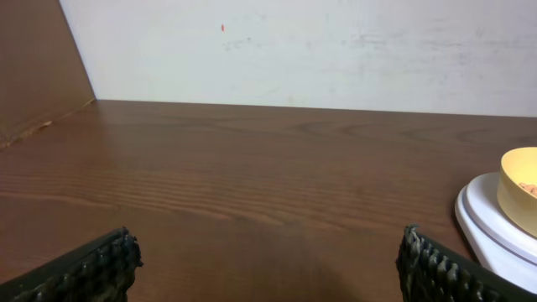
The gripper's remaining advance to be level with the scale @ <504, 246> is one hundred twenty-one millimetres.
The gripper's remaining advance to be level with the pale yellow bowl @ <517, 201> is one hundred thirty-eight millimetres.
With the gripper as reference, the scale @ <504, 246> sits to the right.
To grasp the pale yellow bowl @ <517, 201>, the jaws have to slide right.
